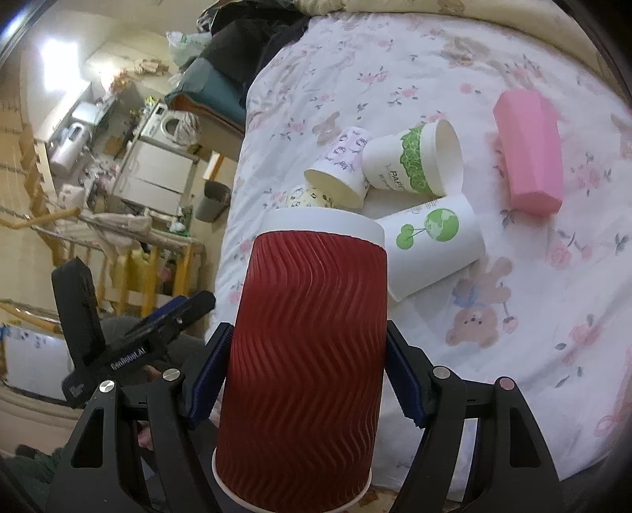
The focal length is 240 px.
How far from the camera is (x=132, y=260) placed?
1466 mm

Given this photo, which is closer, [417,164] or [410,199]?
[417,164]

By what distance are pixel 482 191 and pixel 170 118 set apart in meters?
3.053

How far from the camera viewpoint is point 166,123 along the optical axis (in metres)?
2.090

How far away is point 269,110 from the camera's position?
17.19 inches

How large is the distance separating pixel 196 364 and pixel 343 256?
0.223 feet

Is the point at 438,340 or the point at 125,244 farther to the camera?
the point at 125,244

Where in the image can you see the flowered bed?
[514, 355]

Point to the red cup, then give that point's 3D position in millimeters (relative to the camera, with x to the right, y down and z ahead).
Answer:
[304,355], at (0, 31, 77)

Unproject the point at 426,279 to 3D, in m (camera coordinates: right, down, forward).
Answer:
(0.086, 0.013, 0.158)

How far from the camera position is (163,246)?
4.490ft

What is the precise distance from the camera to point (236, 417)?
76 millimetres

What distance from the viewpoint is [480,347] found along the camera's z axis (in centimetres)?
14.0

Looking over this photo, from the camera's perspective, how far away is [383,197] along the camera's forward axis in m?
0.236

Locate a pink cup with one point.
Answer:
(529, 154)

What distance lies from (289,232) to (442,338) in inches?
6.06

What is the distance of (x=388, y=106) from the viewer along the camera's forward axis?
257 millimetres

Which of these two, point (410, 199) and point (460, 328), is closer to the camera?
point (460, 328)

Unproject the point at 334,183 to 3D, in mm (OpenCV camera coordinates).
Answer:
(26, -74, 218)

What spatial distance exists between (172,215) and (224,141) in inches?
67.14
